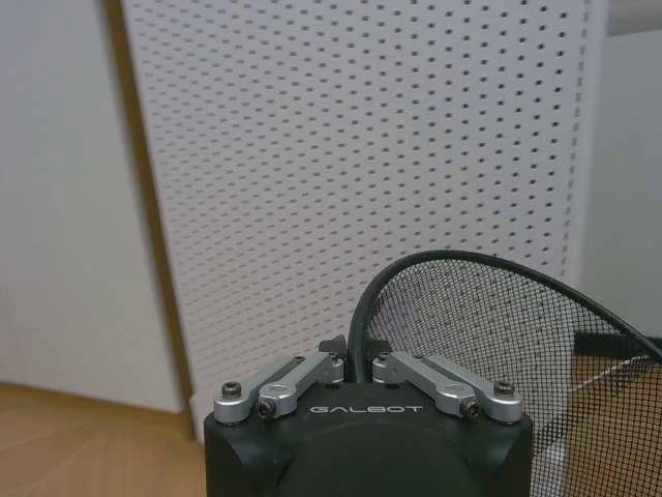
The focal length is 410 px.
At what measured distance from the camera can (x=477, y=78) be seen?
46.3cm

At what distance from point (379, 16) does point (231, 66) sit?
20.9 cm

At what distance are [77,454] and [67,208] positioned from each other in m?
0.501

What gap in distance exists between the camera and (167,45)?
57.5 cm

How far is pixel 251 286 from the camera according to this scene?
0.645 m

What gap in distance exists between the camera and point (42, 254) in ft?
2.663

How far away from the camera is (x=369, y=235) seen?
559mm

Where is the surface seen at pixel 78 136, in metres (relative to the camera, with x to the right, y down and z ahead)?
(-0.442, -0.208, 0.709)

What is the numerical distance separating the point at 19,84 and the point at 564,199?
0.875m

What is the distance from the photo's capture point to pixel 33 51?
67.2 cm

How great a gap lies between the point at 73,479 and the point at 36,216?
50.7 cm

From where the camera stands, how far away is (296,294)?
2.043 feet

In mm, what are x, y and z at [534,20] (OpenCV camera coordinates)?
(209, -241, 413)

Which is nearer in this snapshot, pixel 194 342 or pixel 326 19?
pixel 326 19

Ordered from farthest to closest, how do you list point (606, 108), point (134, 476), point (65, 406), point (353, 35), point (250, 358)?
point (65, 406) → point (606, 108) → point (134, 476) → point (250, 358) → point (353, 35)

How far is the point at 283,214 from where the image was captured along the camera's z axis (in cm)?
59.1

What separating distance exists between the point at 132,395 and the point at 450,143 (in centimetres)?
80.3

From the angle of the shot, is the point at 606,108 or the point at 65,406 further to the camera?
the point at 65,406

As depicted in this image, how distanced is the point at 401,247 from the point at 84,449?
794 millimetres

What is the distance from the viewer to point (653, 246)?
898 millimetres

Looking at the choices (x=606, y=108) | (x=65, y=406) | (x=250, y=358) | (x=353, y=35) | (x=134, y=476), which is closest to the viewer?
(x=353, y=35)

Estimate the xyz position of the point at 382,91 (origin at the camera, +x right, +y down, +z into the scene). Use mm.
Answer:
(64, -202, 502)

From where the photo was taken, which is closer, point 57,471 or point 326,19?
point 326,19
